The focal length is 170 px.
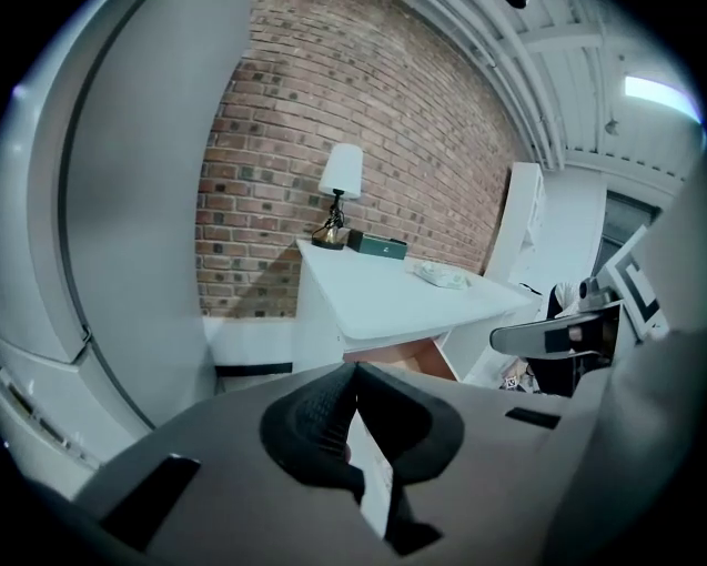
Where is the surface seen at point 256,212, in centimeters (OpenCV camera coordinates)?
(-39.4, -28.5, 59.9)

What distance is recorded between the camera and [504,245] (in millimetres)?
1334

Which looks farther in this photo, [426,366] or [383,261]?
[383,261]

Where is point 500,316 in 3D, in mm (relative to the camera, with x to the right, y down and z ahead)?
(733, 176, 677)

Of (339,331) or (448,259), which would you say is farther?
(448,259)

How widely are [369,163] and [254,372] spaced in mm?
1251

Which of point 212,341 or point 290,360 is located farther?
point 290,360

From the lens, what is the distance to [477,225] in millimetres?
1276

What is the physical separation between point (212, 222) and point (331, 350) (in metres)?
0.674

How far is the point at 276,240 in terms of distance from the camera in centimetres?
67.9

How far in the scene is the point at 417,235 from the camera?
100.6cm

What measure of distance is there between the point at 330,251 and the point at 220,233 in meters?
0.465

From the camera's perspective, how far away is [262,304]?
758 millimetres

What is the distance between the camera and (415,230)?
0.982 m

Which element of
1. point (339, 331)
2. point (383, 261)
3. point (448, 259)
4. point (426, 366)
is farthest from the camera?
point (448, 259)

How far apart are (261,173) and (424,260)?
1.073 metres

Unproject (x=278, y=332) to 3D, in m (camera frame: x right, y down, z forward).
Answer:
(-0.390, 0.258, 0.814)

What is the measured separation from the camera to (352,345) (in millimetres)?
291

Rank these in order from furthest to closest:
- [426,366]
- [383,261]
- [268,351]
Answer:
[268,351] > [383,261] > [426,366]

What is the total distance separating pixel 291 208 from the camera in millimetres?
651

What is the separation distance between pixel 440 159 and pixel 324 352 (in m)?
1.223

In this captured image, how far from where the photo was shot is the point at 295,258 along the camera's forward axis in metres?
0.746

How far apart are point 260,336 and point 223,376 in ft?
1.125
